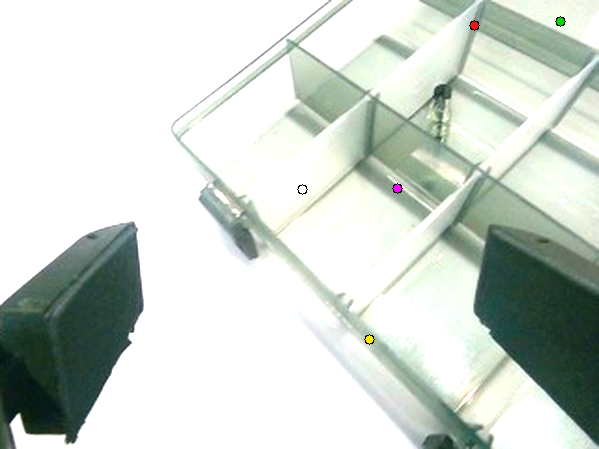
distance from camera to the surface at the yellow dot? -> 14.2 centimeters
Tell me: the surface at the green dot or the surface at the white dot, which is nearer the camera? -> the surface at the white dot
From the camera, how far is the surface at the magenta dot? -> 18.1 centimeters
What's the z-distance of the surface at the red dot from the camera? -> 17.7 centimeters
